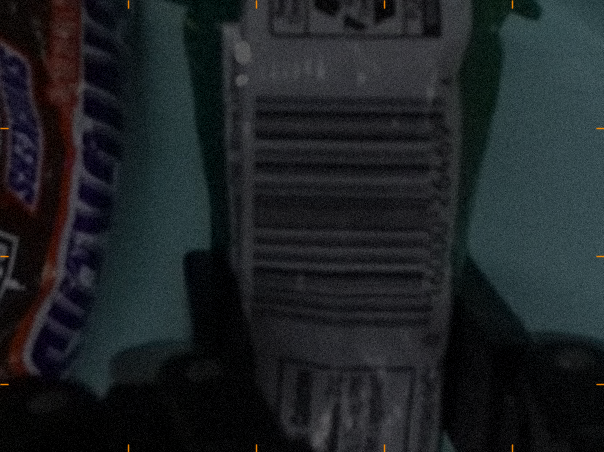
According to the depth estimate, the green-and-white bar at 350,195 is 6 inches from the camera.
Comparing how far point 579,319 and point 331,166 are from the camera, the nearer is point 331,166.
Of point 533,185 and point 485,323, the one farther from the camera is point 533,185.
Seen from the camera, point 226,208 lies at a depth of 6 inches.
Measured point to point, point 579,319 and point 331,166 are 3 inches apart.
